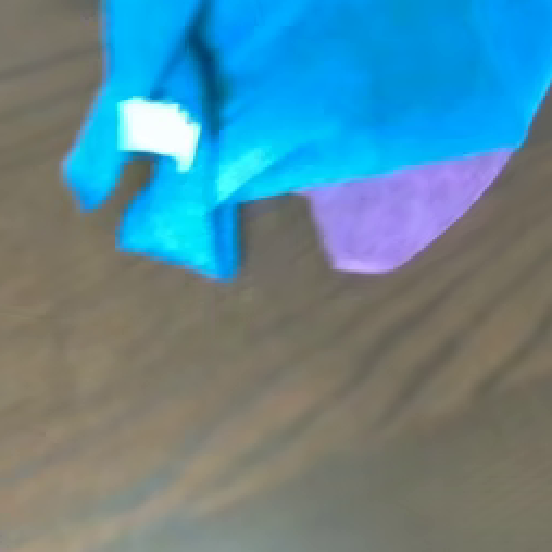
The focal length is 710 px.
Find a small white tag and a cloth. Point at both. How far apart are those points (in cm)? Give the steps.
Small white tag: pixel (161, 133), depth ≈ 29.0 cm
Cloth: pixel (355, 53), depth ≈ 29.3 cm
Gap in the image plane ≈ 8.7 cm
Depth gap = 29.3 - 29.0 = 0.3 cm
Distance = √(gap in the image plane² + depth gap²) = √(8.7² + 0.3²) = 8.7 cm
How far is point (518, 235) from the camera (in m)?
0.326
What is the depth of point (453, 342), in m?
0.319
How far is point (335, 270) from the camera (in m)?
0.329
